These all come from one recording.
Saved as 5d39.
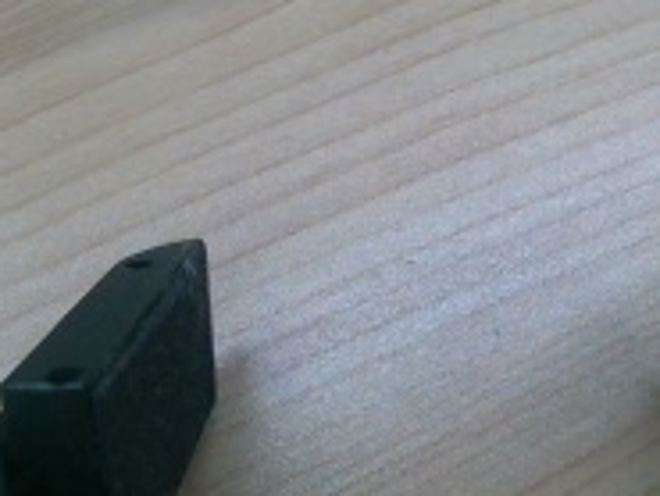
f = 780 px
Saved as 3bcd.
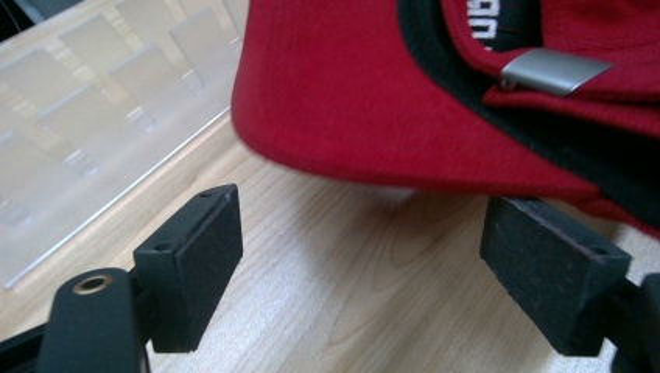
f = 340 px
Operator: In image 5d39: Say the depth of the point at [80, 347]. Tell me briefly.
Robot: About 7.9 centimeters from the camera.
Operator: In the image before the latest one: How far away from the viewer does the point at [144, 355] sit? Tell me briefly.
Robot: Roughly 8.3 centimeters from the viewpoint.
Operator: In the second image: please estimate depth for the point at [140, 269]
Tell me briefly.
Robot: Looks like 6.5 centimeters.
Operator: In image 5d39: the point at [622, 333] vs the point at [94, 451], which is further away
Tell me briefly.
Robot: The point at [622, 333].
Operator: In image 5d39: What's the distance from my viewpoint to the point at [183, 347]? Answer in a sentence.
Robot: I'd say 9.6 centimeters.
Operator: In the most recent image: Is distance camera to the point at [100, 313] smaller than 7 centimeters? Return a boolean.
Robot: True
